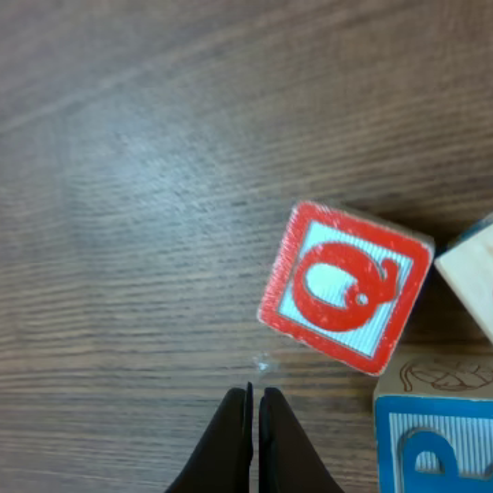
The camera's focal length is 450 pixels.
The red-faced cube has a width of 2.9 cm.
